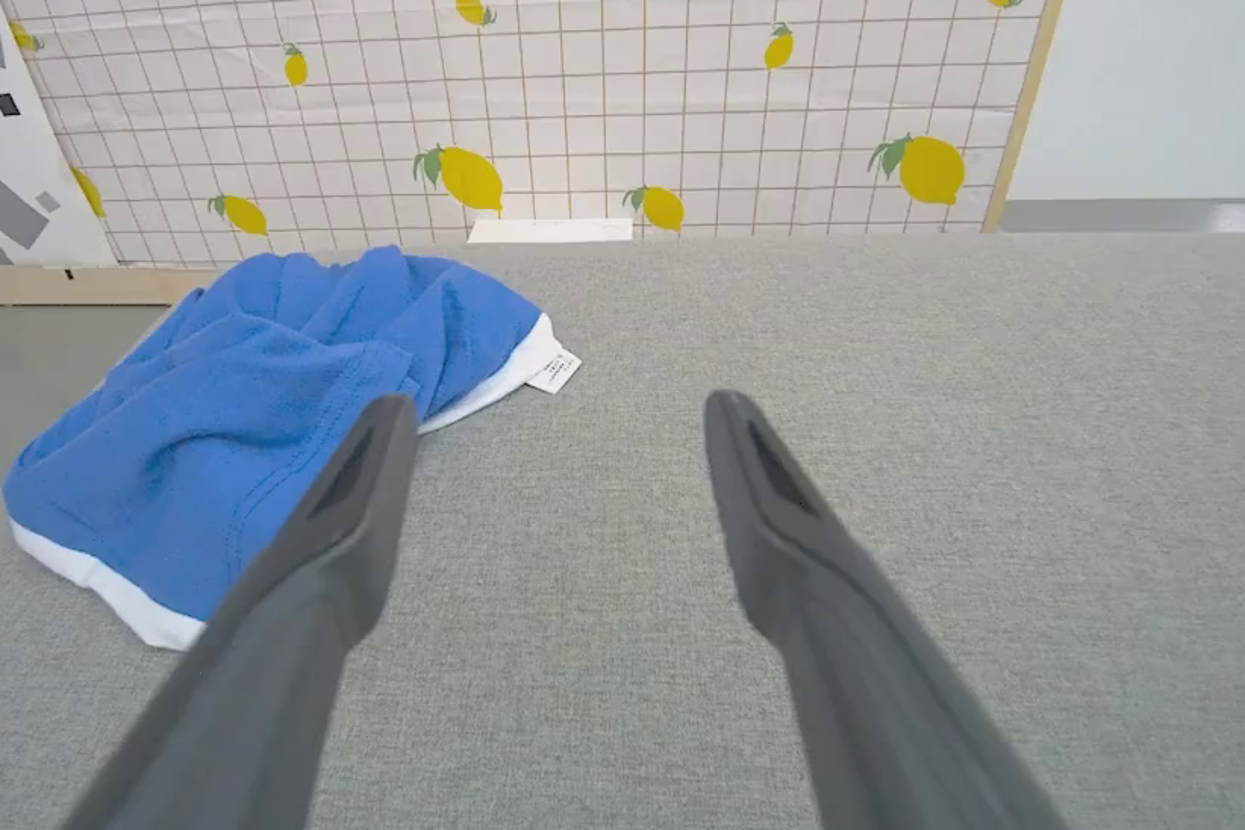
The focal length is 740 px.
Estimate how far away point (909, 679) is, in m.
0.06
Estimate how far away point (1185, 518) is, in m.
0.26
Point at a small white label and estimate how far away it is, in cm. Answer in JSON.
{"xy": [564, 365], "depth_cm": 35.7}
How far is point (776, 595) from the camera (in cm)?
8.2
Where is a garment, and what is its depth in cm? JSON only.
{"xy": [152, 491], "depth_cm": 26.2}
